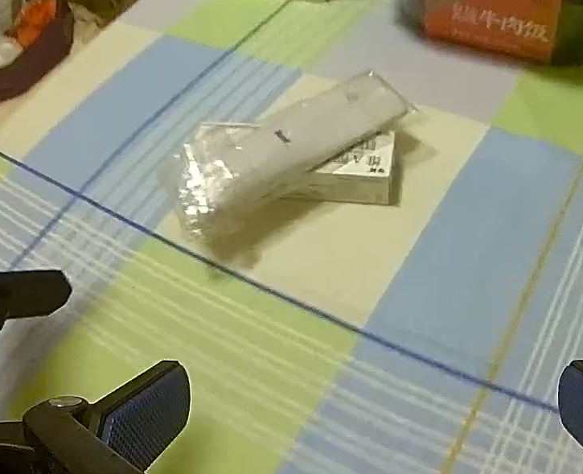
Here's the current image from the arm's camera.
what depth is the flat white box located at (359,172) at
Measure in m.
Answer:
0.336
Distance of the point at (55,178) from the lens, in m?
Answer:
0.404
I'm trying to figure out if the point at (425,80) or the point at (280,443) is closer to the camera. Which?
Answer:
point at (280,443)
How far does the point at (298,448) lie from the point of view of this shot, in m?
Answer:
0.270
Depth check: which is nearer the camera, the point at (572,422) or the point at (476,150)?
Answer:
point at (572,422)
